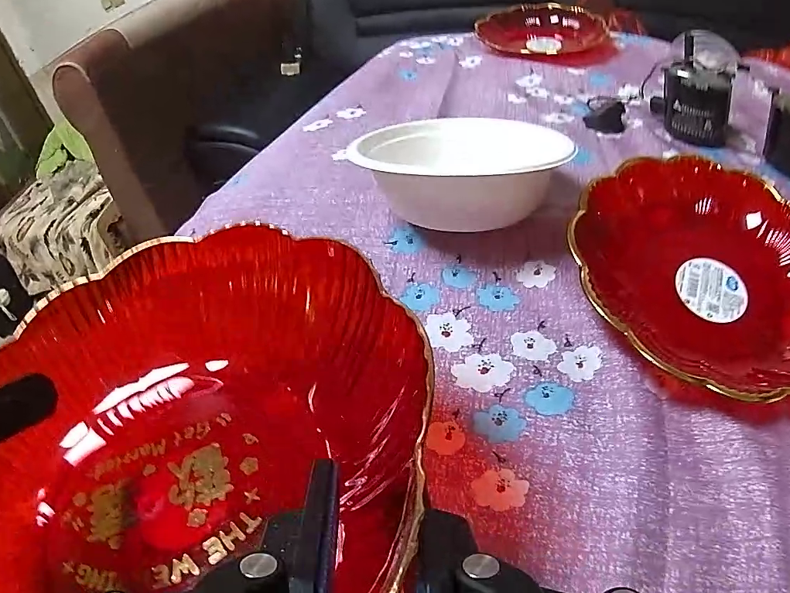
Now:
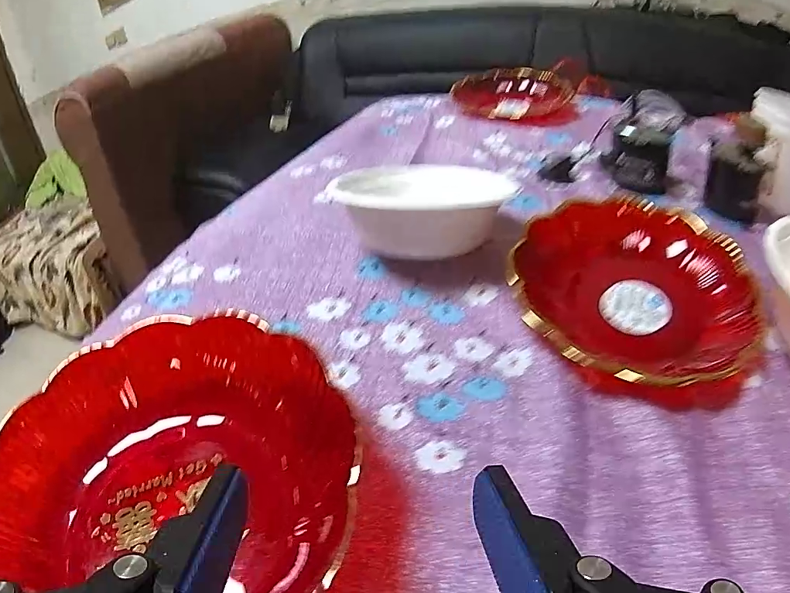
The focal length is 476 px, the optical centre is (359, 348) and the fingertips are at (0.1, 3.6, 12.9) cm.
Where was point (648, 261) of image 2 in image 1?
[721, 234]
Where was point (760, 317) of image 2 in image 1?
out of view
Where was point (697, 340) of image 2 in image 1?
[780, 336]
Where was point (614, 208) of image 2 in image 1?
[682, 169]
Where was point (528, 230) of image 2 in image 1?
[588, 195]
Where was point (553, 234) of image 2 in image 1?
[616, 200]
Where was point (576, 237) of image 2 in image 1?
[641, 204]
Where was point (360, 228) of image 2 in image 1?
[392, 197]
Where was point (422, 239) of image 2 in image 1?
[464, 209]
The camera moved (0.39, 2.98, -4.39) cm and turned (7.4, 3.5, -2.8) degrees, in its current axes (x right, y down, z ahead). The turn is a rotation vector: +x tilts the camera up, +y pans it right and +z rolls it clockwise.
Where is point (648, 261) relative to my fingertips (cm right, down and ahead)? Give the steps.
In image 1: (721, 234)
Lens distortion: too large to triangulate
Estimated depth ≈ 27.5 cm
Right of the camera ≈ 19.5 cm
Down from the camera ≈ -5.9 cm
Offset = (right, down, depth) - fingertips = (19.5, -5.9, 27.5) - (0.1, 3.6, 12.9) = (19.4, -9.5, 14.6) cm
Is that point where the fingertips would close? no
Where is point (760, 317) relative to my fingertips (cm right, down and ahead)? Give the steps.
In image 1: out of view, so can't triangulate
Estimated depth ≈ 19.6 cm
Right of the camera ≈ 22.6 cm
Down from the camera ≈ -1.8 cm
Offset = (right, down, depth) - fingertips = (22.6, -1.8, 19.6) - (0.1, 3.6, 12.9) = (22.5, -5.4, 6.7) cm
Is that point where the fingertips would close? no
